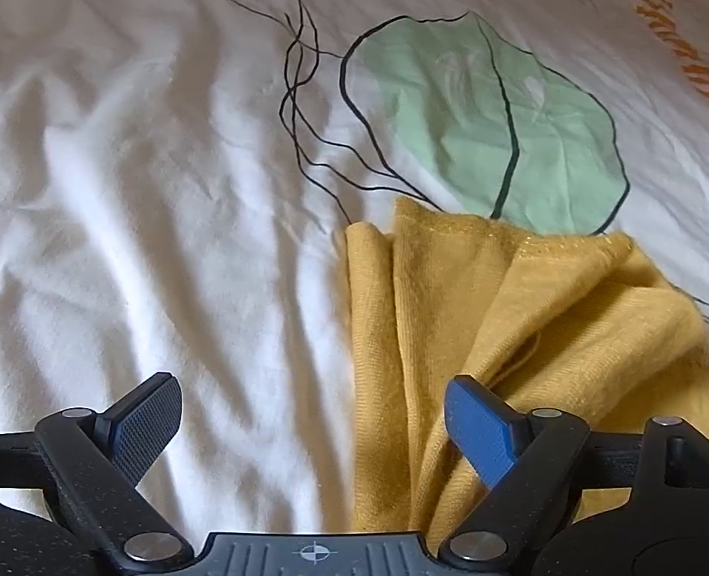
1. What's the distance to the spot at pixel [429, 254] from the camera position?
Around 0.272 meters.
2. What's the distance to the spot at pixel [433, 49] from the camera position?
Around 0.414 meters.
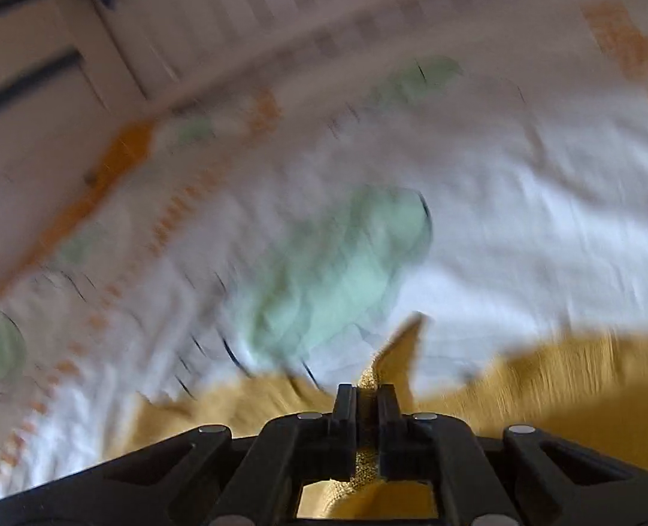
3. What's the distance to the spot at pixel [44, 72] from the camera position?
Around 1.058 meters.
4. What's the distance to the spot at pixel [119, 128] from the camera position?
Around 1.282 meters.
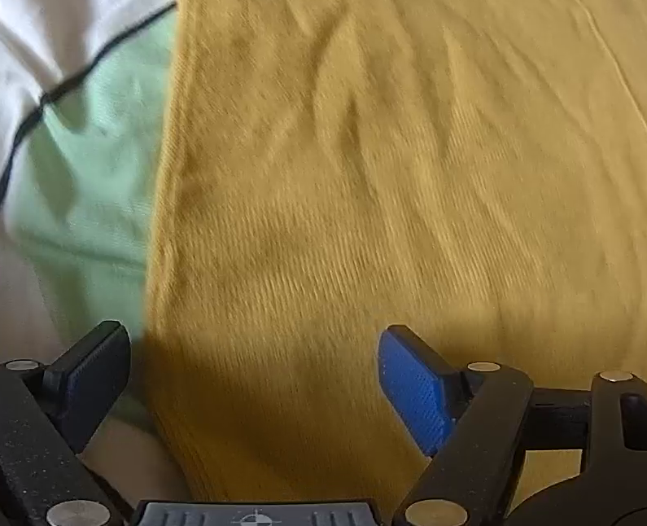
5. What's the distance to the spot at pixel [85, 233] from the camera position?
Around 0.159 meters.
6. What's the distance to the spot at pixel [567, 166] from the camera position?
Around 0.222 meters.
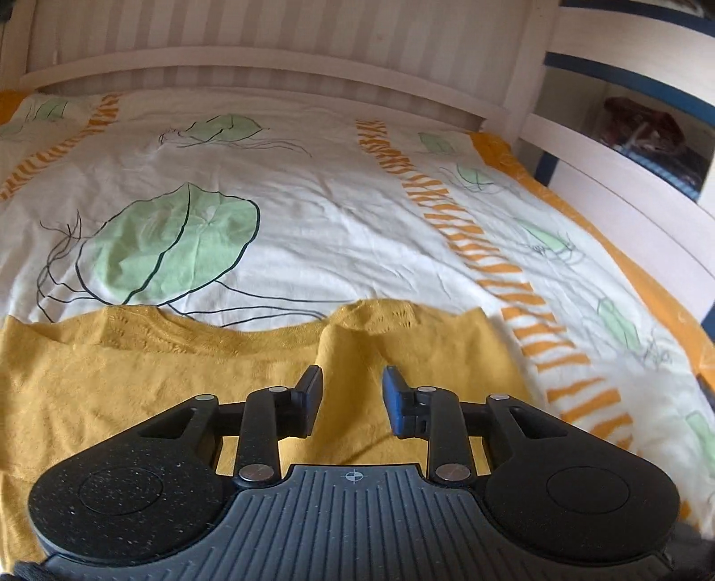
7. What's the distance to the spot at pixel [375, 332] from the camera position?
Around 0.287 meters.
8. What's the distance to the spot at pixel [80, 174] from the camera position?
Around 0.432 meters.
